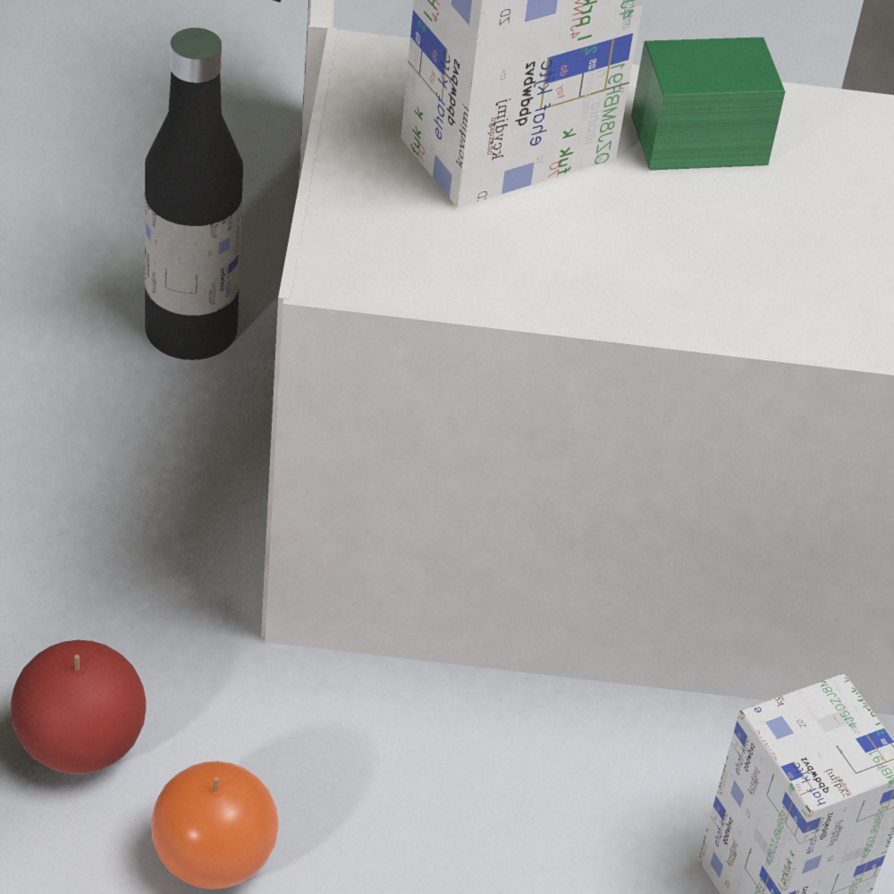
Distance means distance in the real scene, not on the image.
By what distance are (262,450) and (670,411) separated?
0.353 metres

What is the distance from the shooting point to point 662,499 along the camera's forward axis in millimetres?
1347

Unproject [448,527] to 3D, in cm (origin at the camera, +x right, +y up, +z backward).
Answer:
(0.1, -4.4, -137.6)

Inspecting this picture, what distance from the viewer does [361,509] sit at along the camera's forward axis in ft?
4.499

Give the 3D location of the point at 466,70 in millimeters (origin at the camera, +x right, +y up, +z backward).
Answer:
(10, 190, -1265)

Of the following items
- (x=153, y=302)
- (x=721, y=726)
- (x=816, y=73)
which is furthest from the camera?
(x=816, y=73)

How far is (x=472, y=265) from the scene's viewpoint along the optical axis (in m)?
1.296

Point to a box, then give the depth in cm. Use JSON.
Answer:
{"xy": [707, 103], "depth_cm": 133.1}

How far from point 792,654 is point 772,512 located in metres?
0.121

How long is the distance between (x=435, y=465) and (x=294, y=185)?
452mm

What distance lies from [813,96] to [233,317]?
41.1 centimetres

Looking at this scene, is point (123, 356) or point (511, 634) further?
point (123, 356)

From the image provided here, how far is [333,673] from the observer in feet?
4.757

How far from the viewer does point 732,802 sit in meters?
1.322

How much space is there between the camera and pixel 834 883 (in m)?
1.317

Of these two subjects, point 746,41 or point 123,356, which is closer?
point 746,41

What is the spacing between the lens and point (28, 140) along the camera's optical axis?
5.733 ft

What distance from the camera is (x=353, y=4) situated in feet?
6.186
